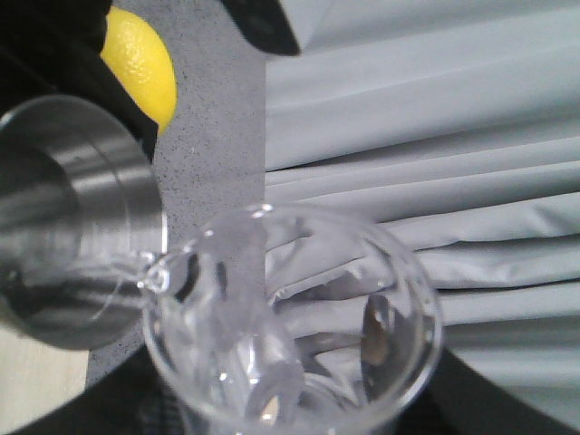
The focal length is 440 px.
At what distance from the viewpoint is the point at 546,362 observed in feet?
1.535

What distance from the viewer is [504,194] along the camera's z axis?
0.529m

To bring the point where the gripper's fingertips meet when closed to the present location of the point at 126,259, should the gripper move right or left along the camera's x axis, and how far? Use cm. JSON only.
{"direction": "left", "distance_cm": 3.9}

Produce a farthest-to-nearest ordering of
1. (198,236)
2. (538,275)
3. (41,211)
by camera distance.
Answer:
(538,275) → (41,211) → (198,236)

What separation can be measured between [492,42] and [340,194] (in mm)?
308

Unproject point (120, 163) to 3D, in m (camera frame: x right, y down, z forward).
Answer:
(-0.038, -0.010, 0.099)

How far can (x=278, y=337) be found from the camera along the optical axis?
93mm

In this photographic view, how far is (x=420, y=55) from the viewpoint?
25.81 inches

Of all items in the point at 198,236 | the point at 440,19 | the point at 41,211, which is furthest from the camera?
the point at 440,19

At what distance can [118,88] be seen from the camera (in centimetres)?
15.3

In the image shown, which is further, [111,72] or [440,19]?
[440,19]

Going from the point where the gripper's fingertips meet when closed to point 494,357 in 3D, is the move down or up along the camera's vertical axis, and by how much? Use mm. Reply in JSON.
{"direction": "down", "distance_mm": 131}

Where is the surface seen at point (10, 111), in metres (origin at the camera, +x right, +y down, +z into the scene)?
(-0.047, -0.016, 0.075)

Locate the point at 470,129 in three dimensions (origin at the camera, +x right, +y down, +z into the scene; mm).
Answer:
(236, -104, 593)

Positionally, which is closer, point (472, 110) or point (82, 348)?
point (82, 348)

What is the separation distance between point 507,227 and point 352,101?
26.9 centimetres

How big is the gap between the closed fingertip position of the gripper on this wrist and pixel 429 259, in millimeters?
434

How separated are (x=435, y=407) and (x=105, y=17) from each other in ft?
0.422

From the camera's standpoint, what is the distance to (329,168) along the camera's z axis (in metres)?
0.638

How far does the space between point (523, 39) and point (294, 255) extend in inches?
25.36

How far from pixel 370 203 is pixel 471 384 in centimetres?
50.4

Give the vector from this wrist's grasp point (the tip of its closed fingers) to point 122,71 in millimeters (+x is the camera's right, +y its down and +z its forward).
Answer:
(-99, -110, 139)

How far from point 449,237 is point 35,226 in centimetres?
48.3

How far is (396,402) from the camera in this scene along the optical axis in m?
0.080

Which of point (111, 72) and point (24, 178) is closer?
point (24, 178)

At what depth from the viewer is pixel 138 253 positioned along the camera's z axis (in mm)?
104

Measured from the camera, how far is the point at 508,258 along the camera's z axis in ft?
1.679
